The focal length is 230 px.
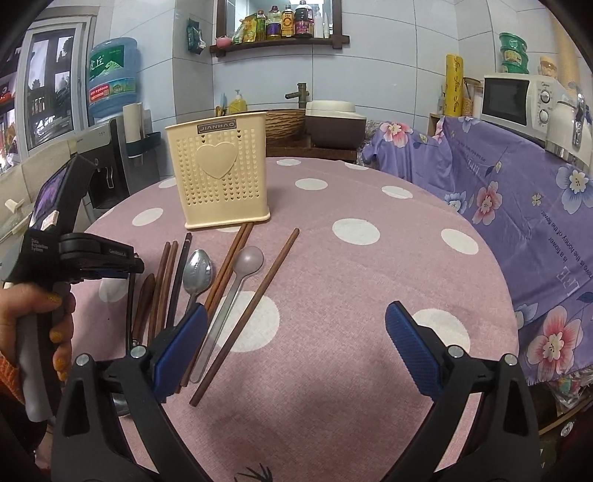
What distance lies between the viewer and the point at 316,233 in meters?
0.312

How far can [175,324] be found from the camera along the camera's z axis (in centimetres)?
18.5

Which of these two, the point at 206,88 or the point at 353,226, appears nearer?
the point at 353,226

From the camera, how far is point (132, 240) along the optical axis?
12.00 inches

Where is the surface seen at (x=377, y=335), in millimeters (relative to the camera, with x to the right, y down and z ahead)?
(71, 82, 176)

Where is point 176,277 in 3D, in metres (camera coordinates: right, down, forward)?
(-0.136, 0.043, 0.233)

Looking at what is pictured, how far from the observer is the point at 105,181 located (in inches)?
29.67

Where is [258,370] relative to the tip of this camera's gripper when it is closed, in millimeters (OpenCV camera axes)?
(-29, 64, 23)

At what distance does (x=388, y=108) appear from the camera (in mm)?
1045

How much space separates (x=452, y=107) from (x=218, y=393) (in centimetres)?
130.7

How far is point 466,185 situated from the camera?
0.700 m

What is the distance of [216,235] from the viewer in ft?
1.025

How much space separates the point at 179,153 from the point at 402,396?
0.356 meters

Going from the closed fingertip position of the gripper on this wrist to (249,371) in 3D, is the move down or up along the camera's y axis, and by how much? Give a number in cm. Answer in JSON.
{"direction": "down", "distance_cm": 6.4}

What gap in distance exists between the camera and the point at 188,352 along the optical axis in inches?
3.25

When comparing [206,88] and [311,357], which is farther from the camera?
[206,88]

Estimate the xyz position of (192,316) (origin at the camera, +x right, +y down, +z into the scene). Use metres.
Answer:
(-0.047, 0.035, 0.092)

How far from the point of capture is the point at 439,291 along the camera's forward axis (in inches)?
8.35

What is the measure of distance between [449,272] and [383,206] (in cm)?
18.3

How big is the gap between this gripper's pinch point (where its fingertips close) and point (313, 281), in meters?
0.108

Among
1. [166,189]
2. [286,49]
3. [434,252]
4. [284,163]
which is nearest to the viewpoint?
[434,252]

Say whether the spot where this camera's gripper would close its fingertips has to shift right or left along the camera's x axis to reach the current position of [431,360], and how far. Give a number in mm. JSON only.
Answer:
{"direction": "right", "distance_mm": 48}

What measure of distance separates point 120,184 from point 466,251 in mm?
1153

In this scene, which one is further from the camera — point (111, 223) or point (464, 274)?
point (111, 223)

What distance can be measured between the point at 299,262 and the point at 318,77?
117.6 cm

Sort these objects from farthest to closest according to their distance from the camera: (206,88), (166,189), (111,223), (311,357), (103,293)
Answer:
(206,88) > (166,189) > (111,223) > (103,293) > (311,357)

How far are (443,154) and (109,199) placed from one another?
1.515 metres
